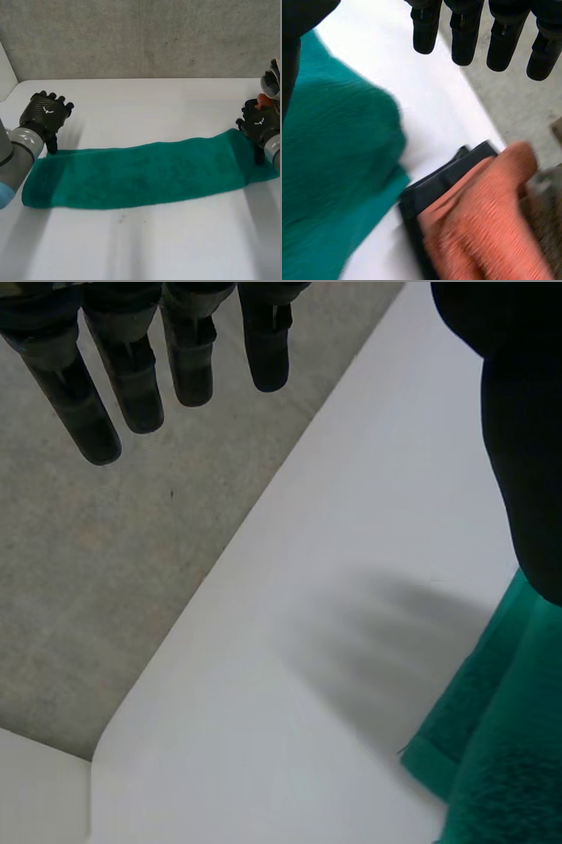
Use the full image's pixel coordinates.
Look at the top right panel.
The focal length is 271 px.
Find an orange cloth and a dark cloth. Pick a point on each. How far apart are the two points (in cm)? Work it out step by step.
Orange cloth: pixel (484, 239), depth ≈ 14.0 cm
Dark cloth: pixel (426, 198), depth ≈ 21.1 cm
Gap across the image ≈ 2.9 cm
Depth gap = 21.1 − 14.0 = 7.1 cm
Total distance = √(gap across the image² + depth gap²) = √(2.9² + 7.1²) = 7.7 cm
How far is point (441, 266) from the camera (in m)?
0.16
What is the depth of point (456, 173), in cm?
25.5
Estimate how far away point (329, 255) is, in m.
0.16
